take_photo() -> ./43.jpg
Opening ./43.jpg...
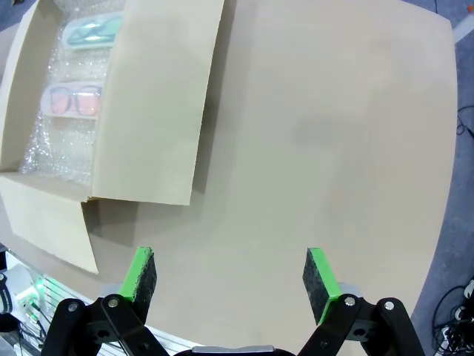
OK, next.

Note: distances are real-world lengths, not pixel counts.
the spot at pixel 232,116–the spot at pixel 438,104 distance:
29.2 cm
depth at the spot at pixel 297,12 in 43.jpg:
33.4 cm
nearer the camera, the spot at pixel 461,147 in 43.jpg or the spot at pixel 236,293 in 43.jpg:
The spot at pixel 236,293 in 43.jpg
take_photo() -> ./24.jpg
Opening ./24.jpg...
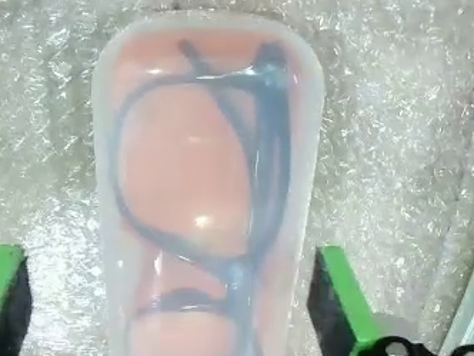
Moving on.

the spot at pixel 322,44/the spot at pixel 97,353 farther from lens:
The spot at pixel 97,353
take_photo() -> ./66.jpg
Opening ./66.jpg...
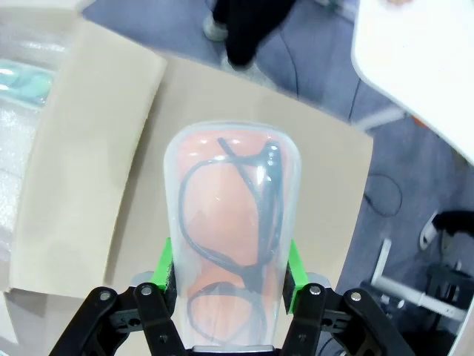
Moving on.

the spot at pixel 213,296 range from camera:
12.6 cm
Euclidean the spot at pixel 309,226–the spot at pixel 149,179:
23.9 cm
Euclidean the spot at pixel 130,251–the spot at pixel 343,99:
125.0 cm
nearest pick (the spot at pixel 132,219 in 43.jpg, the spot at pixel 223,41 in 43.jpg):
The spot at pixel 223,41 in 43.jpg
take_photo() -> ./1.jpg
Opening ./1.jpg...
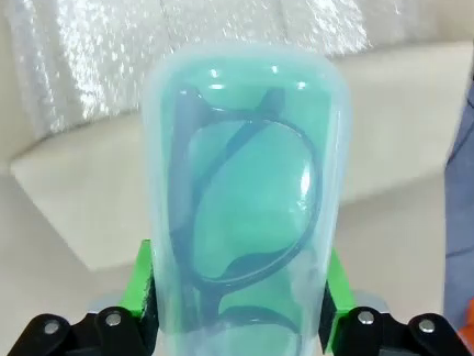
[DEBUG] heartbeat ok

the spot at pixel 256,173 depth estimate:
11.3 cm
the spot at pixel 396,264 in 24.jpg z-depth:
18.4 cm
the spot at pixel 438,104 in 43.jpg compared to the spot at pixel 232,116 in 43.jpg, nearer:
The spot at pixel 438,104 in 43.jpg
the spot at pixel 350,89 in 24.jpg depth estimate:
15.8 cm
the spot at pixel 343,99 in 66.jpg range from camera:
124.5 cm
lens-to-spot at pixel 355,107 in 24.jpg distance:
16.1 cm
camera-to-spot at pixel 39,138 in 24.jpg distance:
16.8 cm
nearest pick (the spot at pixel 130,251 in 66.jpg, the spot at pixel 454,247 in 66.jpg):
The spot at pixel 130,251 in 66.jpg
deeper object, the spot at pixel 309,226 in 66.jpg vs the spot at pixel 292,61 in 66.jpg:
The spot at pixel 292,61 in 66.jpg
